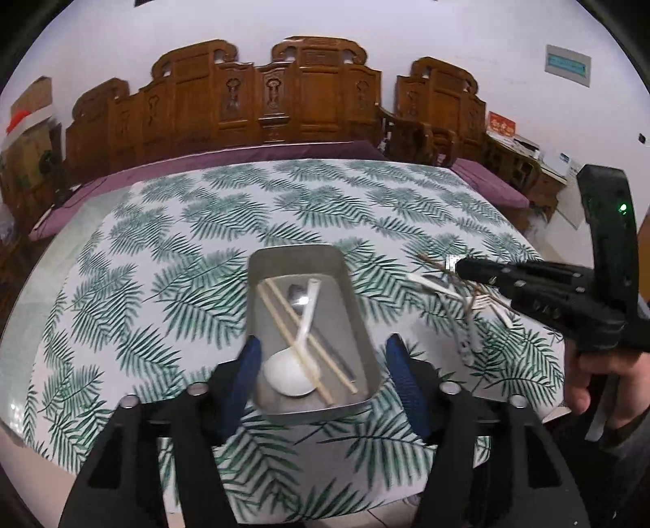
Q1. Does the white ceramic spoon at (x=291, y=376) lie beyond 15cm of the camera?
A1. yes

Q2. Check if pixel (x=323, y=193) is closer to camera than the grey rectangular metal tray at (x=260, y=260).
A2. no

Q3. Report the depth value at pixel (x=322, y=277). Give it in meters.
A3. That's 0.36m.

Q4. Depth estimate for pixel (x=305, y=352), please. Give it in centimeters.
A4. Pixel (x=305, y=352) sits about 27cm away.

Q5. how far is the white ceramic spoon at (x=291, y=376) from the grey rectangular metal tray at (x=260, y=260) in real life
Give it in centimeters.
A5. I get 16cm.

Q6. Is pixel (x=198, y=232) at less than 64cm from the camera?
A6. yes

